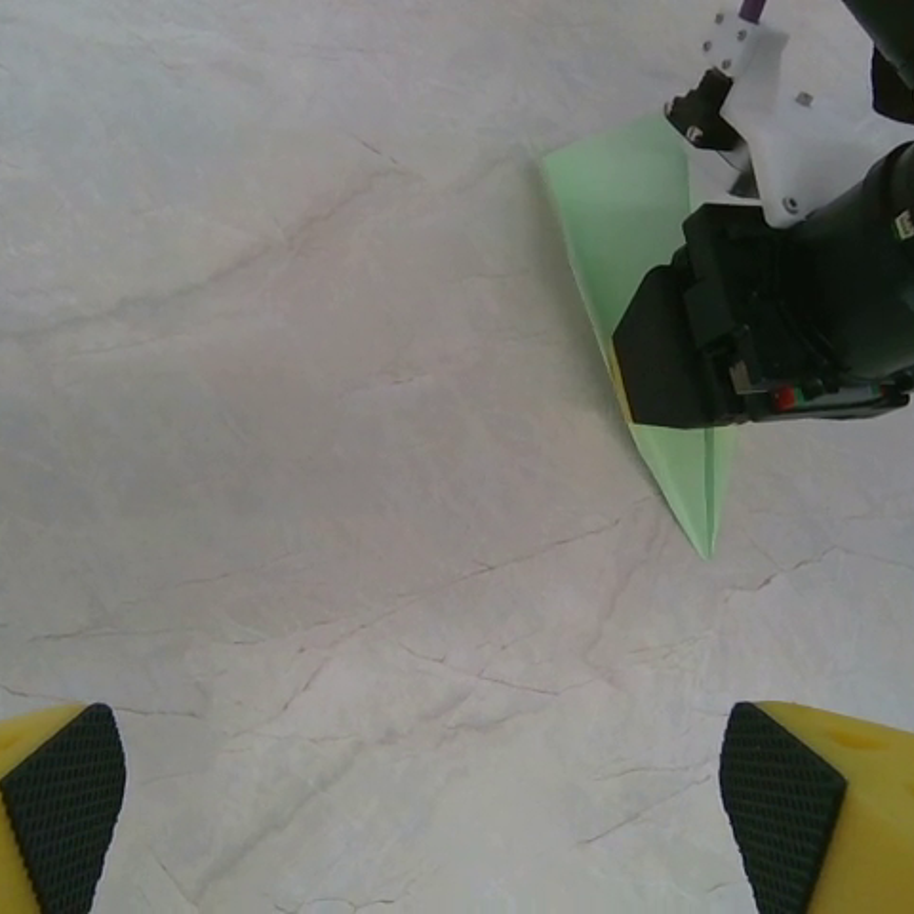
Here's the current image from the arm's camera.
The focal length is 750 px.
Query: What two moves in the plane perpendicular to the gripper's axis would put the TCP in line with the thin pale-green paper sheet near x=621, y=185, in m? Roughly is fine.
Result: right: 0.10; up: 0.03
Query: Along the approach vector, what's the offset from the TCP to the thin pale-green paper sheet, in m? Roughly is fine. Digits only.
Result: 0.32
